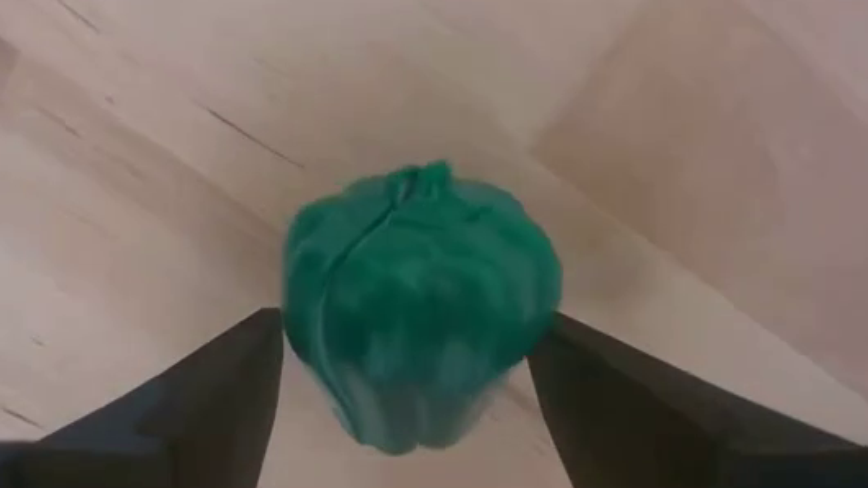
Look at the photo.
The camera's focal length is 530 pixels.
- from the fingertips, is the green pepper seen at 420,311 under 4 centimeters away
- Yes
